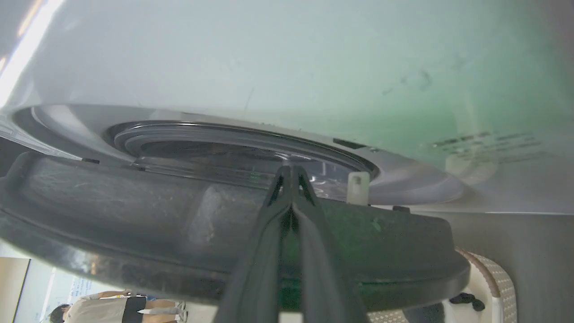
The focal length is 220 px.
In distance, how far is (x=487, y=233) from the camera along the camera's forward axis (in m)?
0.374

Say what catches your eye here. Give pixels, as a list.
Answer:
- washing machine door (134, 233)

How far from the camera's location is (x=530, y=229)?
0.367 meters

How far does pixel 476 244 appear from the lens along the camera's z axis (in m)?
0.376
